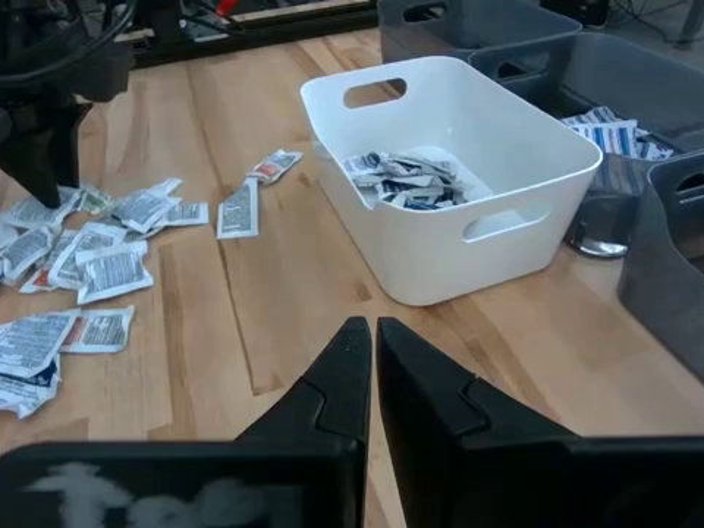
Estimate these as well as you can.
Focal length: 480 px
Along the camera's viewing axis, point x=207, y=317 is 30.4 centimeters out.
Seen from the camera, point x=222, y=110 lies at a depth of 53.5 centimeters.
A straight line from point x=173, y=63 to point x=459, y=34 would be 38.6 centimeters long.
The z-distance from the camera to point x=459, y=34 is 59.0 centimeters.
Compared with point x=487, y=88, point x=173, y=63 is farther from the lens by 29.2 centimeters.
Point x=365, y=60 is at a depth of 62.7 centimeters.
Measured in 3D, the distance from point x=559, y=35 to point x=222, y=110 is 34.8 centimeters.
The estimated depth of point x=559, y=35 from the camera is 42.6 centimeters.
